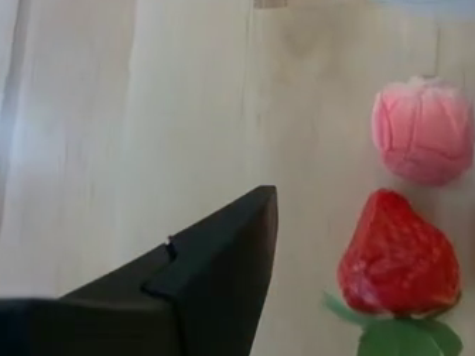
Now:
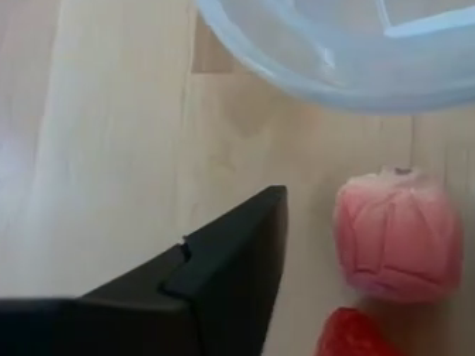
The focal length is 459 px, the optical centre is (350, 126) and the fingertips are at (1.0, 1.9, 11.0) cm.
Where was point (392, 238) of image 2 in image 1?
[419, 123]
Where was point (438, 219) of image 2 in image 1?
[456, 110]
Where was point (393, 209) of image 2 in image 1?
[421, 102]
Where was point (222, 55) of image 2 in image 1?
out of view
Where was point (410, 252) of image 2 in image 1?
[433, 134]
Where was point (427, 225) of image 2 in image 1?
[447, 114]
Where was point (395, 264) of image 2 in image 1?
[421, 144]
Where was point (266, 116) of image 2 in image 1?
[316, 44]
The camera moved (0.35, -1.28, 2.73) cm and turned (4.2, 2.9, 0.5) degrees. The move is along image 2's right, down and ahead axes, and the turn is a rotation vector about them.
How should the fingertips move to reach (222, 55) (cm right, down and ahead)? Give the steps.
In image 1: out of view, so can't triangulate
Depth: about 12.7 cm
Right of the camera = (x - centre x) * depth / focal length = (222 - 350) * 12.7 / 459 = -3.5 cm
Down from the camera = (y - centre y) * depth / focal length = (55 - 126) * 12.7 / 459 = -2.0 cm
From the fingertips = (right, down, depth) - fingertips = (-3.5, -2.0, 12.7) - (1.0, 1.9, 11.0) = (-4.5, -3.9, 1.7) cm
Between the fingers? no
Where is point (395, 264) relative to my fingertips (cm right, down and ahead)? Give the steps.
In image 1: (421, 144)
Lens distortion: small
Without the rotation = (421, 144) rotated by (-4.2, -2.9, -0.5) degrees = (398, 177)
Parallax in y = 177 - 264 = -87 px
Pixels from centre = 177 - 126 = 51 px
Depth = (focal length * move down - pixels from centre * move ahead) / parallax = (459 * (-1.28) - 51 * 2.73) / (-87) = (-587.52 - 139.23) / (-87) = -726.75 / (-87) = 8.4 cm
Right of the camera = (x - centre x) * depth / focal length = (395 - 350) * 8.4 / 459 = 0.8 cm
Down from the camera = (y - centre y) * depth / focal length = (264 - 126) * 8.4 / 459 = 2.5 cm
From the fingertips = (right, down, depth) - fingertips = (0.8, 2.5, 8.4) - (1.0, 1.9, 11.0) = (-0.2, 0.6, -2.6) cm
Between the fingers? maybe
